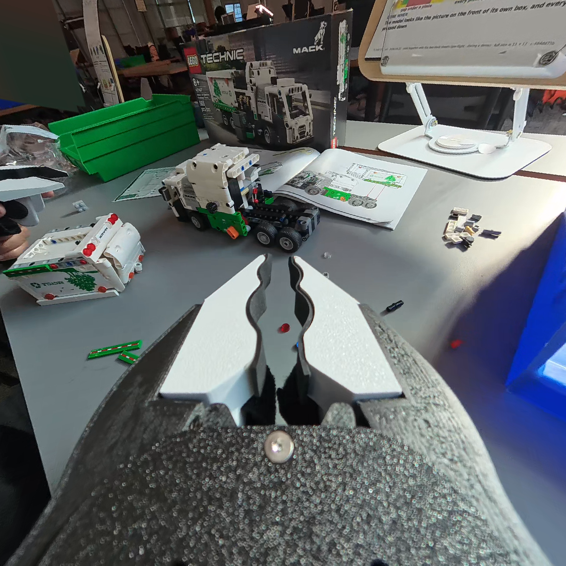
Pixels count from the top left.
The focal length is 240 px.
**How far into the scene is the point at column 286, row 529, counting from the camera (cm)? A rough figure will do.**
The camera is 4 cm from the point at column 286, row 529.

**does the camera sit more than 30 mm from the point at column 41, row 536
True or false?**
True

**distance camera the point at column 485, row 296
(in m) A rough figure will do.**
It's about 0.21 m away.

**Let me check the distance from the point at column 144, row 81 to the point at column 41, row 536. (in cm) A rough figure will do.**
Roughly 484 cm in a straight line.

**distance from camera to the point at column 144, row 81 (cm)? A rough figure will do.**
339 cm.

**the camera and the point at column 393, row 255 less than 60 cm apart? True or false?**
True

